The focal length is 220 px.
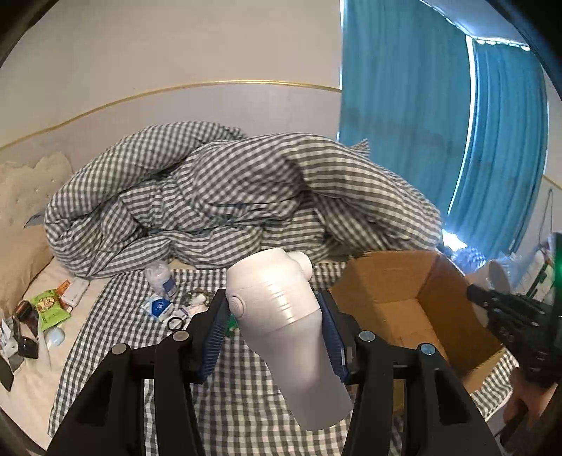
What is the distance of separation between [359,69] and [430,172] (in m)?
1.148

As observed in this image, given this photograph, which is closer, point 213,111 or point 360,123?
point 213,111

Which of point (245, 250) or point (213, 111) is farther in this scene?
point (213, 111)

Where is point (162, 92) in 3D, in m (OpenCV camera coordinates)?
(-0.669, -0.897, 0.965)

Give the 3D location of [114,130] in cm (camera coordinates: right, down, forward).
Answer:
(-105.0, -72.9, 101.1)

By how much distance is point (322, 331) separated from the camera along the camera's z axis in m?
0.096

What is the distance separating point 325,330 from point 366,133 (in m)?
1.615

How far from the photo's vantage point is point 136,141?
0.428 m

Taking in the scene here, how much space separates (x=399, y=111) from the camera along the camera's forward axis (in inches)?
48.66

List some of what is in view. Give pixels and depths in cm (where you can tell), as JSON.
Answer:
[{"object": "white plastic bottle", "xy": [285, 326], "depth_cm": 9.1}, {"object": "open cardboard box", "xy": [397, 298], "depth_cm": 45.3}, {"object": "green pouch", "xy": [49, 309]}, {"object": "blue-and-white pack", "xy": [158, 307], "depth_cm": 43.0}, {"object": "crumpled checked duvet", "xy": [228, 196], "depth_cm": 48.7}, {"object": "black ring", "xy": [175, 323]}]

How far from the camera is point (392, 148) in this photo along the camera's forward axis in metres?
1.412

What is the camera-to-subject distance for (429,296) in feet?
1.354

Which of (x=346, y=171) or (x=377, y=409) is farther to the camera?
(x=346, y=171)

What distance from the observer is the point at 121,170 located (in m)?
0.406

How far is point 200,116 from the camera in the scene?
1.103 metres

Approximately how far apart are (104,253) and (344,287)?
0.620 meters

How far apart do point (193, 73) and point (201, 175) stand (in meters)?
1.003

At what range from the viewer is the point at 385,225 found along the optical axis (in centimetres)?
41.3
